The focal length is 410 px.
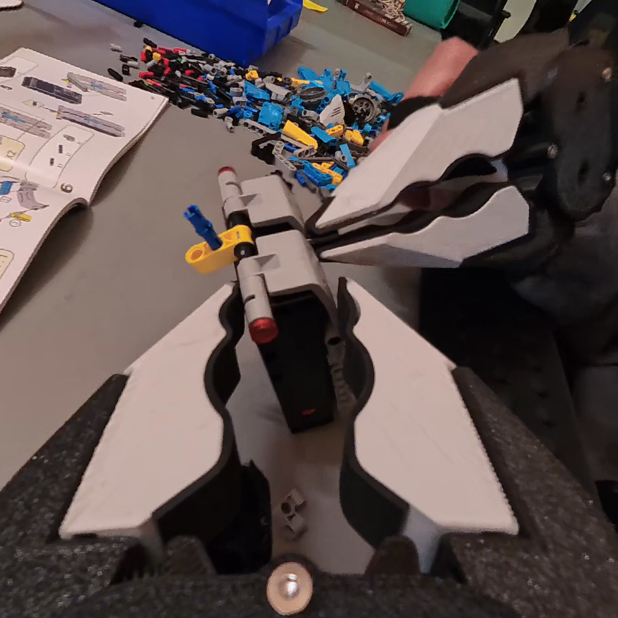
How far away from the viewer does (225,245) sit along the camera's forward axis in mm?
139

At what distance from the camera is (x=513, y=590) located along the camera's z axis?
5.5 centimetres

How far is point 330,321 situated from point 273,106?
0.394 m

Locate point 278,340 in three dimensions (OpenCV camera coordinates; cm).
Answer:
(-1.1, 1.1, 14.1)

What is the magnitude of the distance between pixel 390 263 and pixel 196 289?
135mm

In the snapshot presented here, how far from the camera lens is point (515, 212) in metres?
0.181

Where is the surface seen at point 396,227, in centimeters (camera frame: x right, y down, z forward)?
(3.3, -3.1, 15.6)

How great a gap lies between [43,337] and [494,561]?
0.691 feet

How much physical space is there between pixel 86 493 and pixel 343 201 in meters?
0.117

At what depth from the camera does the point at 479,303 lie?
0.312 meters

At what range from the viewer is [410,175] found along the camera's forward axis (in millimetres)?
151

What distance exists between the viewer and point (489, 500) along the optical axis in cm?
6.6

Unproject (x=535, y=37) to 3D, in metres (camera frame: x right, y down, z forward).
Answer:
(0.089, -0.107, 0.168)

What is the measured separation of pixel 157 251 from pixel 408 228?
17.1cm

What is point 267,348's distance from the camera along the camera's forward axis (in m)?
0.144

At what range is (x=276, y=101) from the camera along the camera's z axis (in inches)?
18.57

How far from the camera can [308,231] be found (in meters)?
0.150
